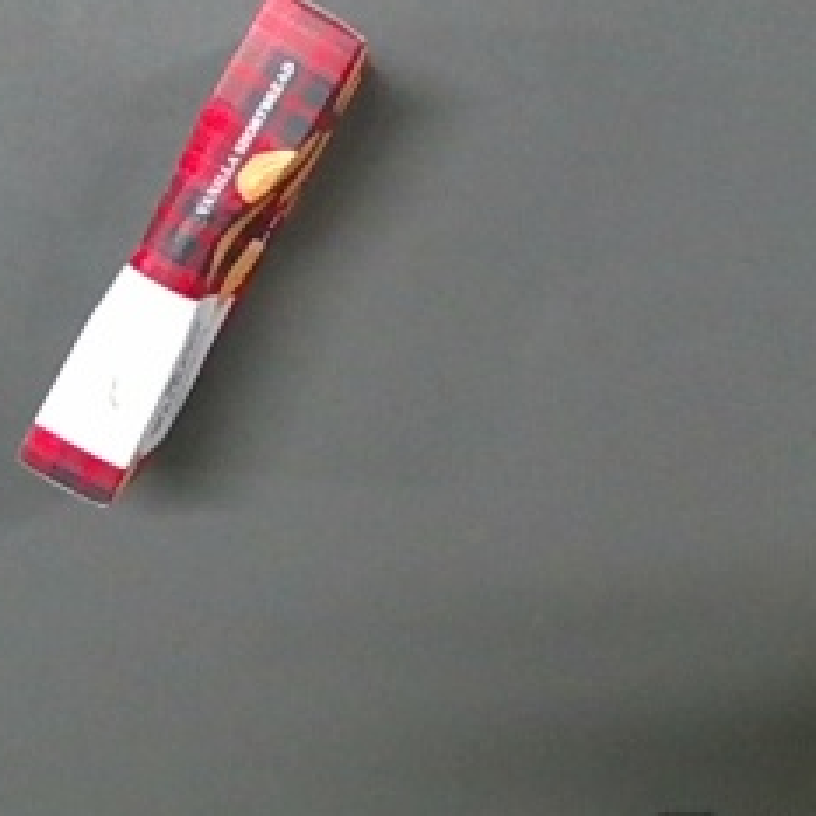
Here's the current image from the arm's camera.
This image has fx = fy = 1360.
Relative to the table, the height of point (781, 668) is 0 mm.
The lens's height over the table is 626 mm.
